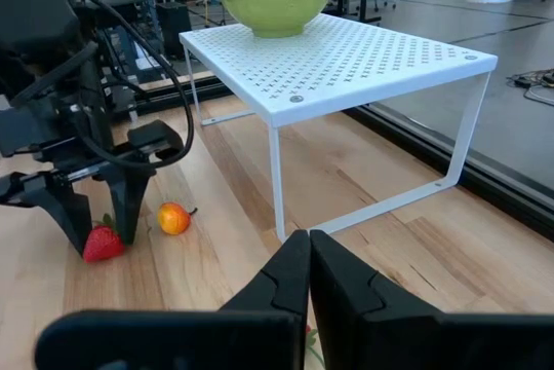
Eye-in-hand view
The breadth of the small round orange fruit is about 3 cm.
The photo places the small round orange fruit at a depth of 33 cm.
